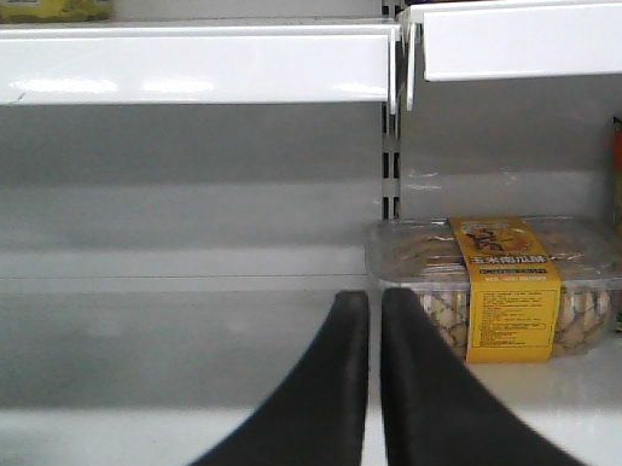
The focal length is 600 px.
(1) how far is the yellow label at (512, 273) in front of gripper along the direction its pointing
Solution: Around 13.1 in
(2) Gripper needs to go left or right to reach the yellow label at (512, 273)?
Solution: Right
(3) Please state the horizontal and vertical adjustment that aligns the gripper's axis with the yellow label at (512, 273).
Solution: Right 4.7 in / down 6.9 in
